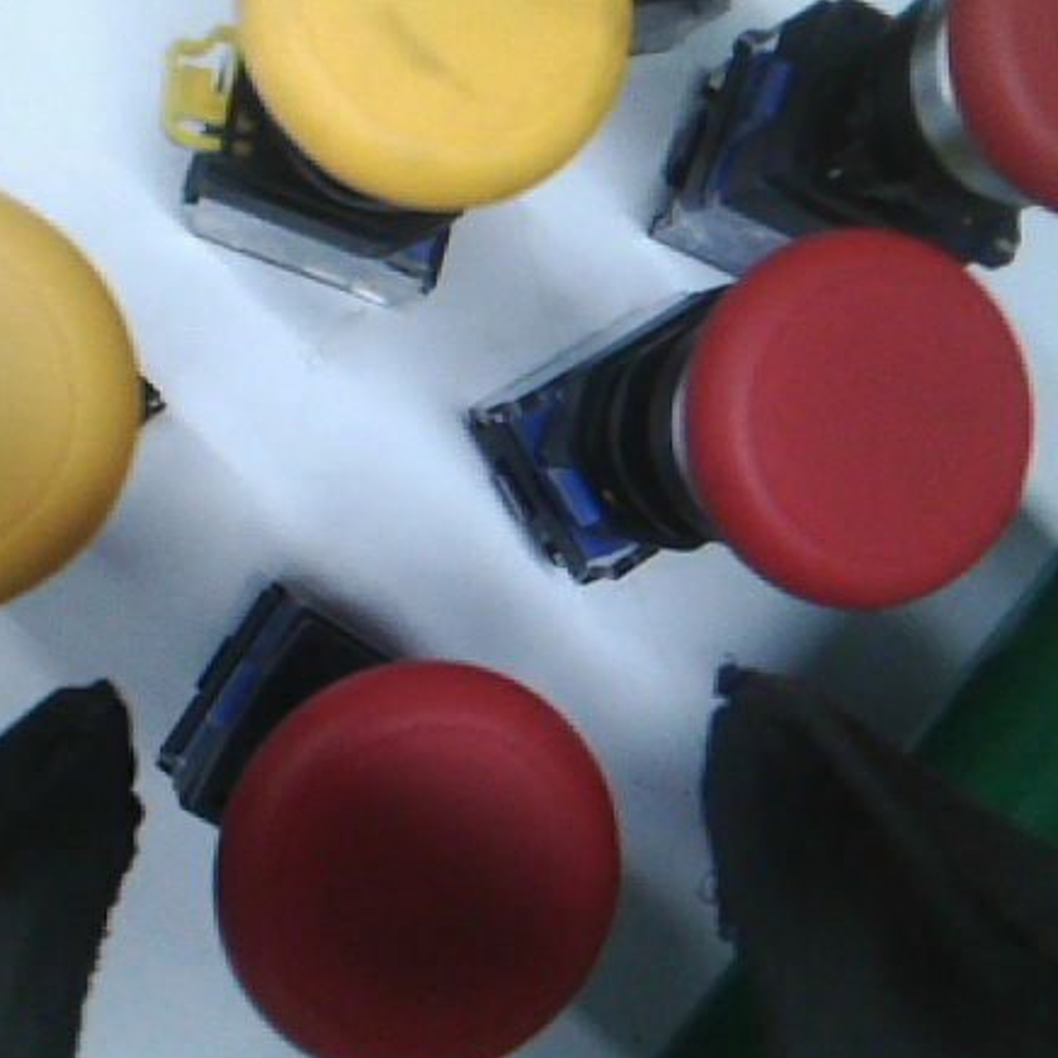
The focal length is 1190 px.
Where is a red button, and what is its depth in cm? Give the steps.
Location: (421, 867)
Edges: (217, 871), (617, 871)
Span in the image = 617 - 217 = 400 px
Real span ≈ 3.7 cm
Distance from the camera = focal length · real span / span in the image = 1190 · 3.7 / 400 = 11.0 cm
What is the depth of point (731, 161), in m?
0.170
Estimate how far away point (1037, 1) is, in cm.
12.3
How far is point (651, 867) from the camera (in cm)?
19.5
